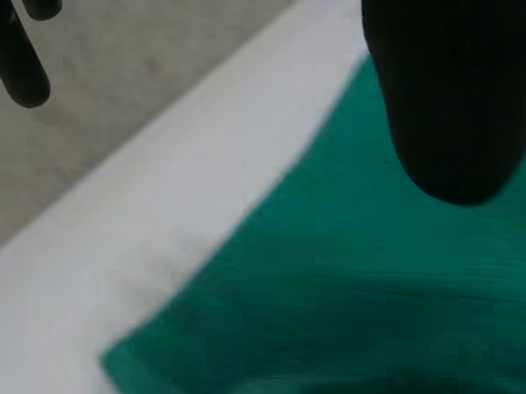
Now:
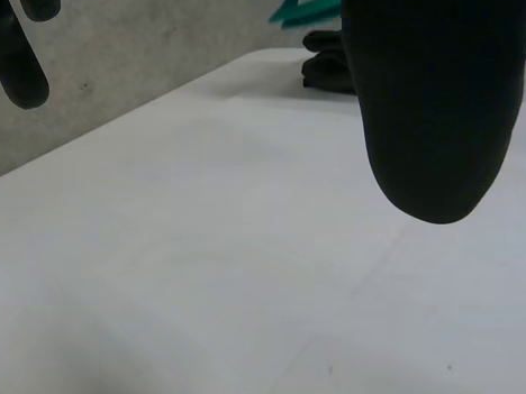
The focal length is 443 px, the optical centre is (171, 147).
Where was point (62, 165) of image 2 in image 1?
[158, 148]
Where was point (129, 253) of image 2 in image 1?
[248, 201]
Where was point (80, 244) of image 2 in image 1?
[192, 208]
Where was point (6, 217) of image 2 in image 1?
[113, 207]
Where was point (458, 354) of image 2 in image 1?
out of view
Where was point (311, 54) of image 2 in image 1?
out of view
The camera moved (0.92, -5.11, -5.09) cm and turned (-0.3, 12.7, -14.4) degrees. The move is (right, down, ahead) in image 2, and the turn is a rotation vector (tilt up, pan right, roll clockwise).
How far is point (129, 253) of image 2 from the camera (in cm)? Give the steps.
Same point in image 1: (248, 201)
Lens distortion: small
Without the rotation = (248, 201) rotated by (0.3, -12.7, 14.4) degrees = (135, 203)
Parallax in y = 203 − 253 = -50 px
Pixels from centre = 203 − 147 = 56 px
Depth = (focal length × move down − pixels from centre × move ahead) ÷ parallax = (443 × (-5.11) − 56 × (-5.09)) ÷ (-50) = (-2263.73 − (-285.04)) ÷ (-50) = -1978.69 ÷ (-50) = 39.6 cm
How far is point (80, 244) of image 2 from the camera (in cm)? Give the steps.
Same point in image 1: (192, 208)
Lens distortion: small
Without the rotation = (192, 208) rotated by (0.3, -12.7, 14.4) degrees = (78, 198)
Parallax in y = 198 − 244 = -46 px
Pixels from centre = 198 − 147 = 51 px
Depth = (focal length × move down − pixels from centre × move ahead) ÷ parallax = (443 × (-5.11) − 51 × (-5.09)) ÷ (-46) = (-2263.73 − (-259.59)) ÷ (-46) = -2004.14 ÷ (-46) = 43.6 cm
